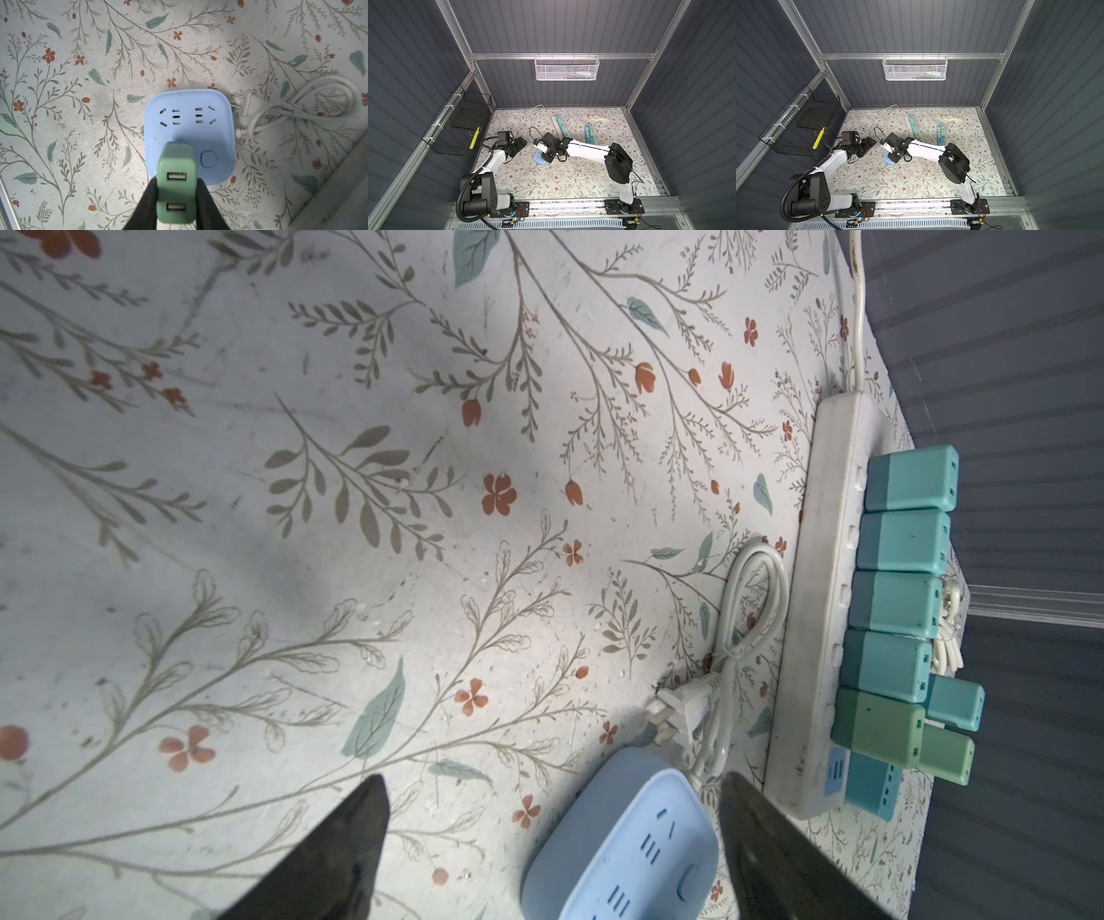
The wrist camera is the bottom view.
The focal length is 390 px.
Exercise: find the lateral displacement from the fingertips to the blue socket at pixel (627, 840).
Laterally, the blue socket at pixel (627, 840) lies away from the gripper tips by 1.4in to the right.
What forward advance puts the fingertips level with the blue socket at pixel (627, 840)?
In the gripper's forward direction, the gap from the tips to the blue socket at pixel (627, 840) measures 1.8in.
